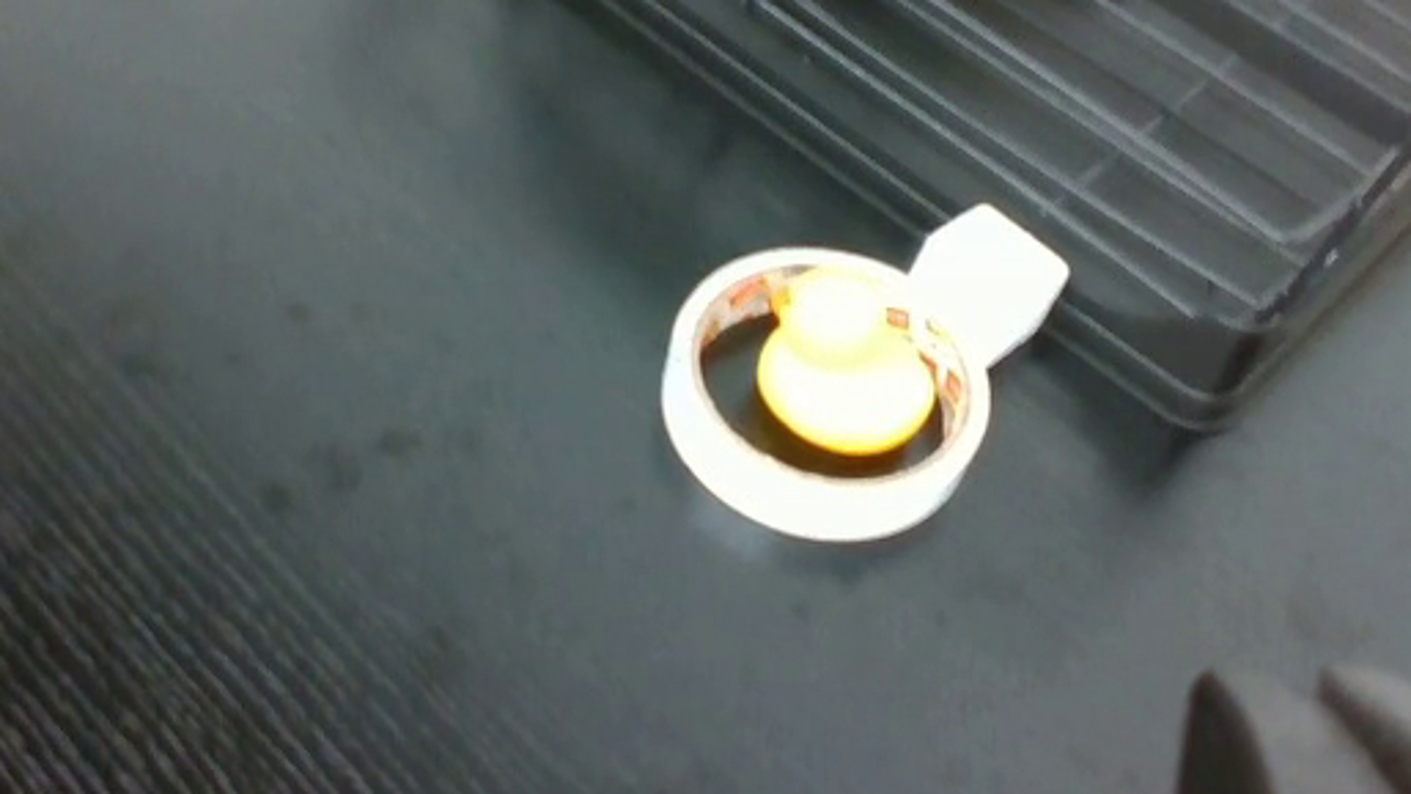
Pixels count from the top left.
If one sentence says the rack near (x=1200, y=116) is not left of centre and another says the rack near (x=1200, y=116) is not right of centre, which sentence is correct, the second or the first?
the first
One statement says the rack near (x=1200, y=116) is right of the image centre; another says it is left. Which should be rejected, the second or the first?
the second
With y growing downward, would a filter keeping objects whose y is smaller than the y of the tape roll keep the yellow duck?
yes
